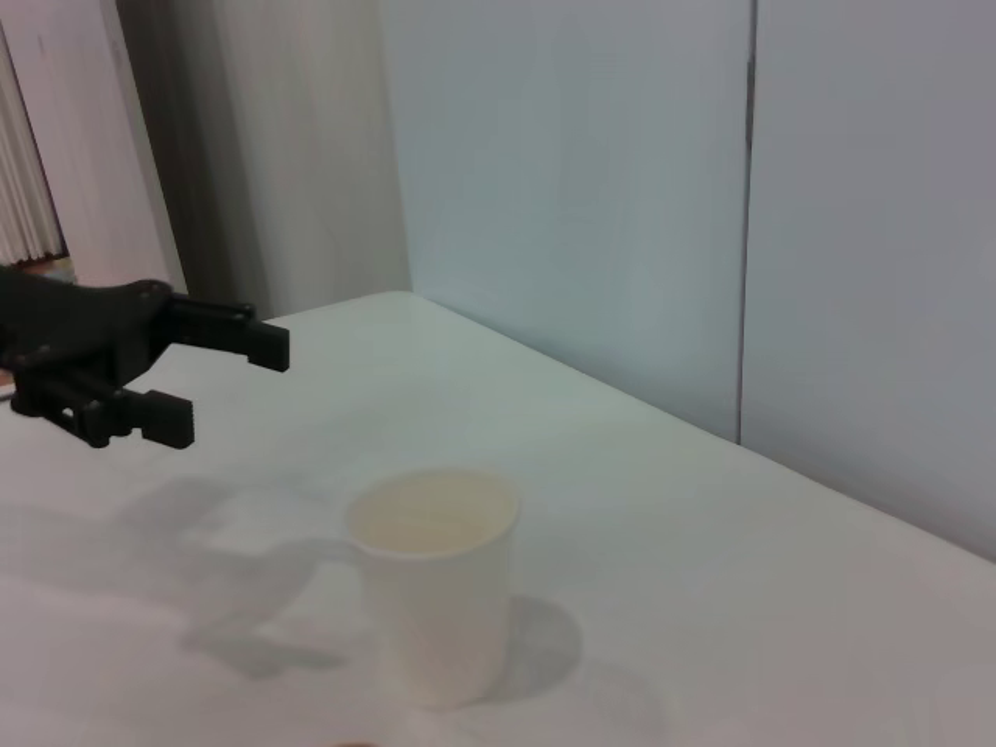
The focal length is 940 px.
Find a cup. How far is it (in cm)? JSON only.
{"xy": [431, 584], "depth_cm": 36.8}
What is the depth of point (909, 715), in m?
0.377
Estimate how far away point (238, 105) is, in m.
1.350
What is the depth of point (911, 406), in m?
0.483
